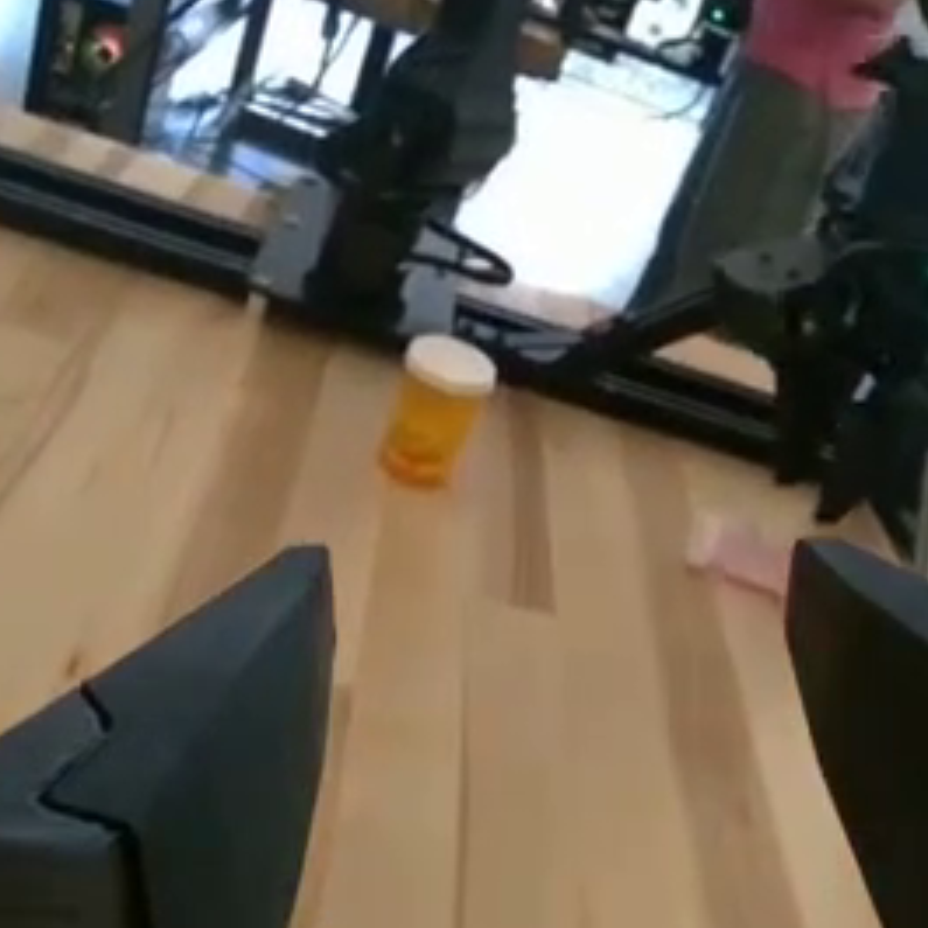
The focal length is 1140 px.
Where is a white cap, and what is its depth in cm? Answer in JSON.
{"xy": [449, 365], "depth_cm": 56.8}
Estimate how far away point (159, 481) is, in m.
0.513
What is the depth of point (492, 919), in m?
0.372
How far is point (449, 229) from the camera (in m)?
0.731
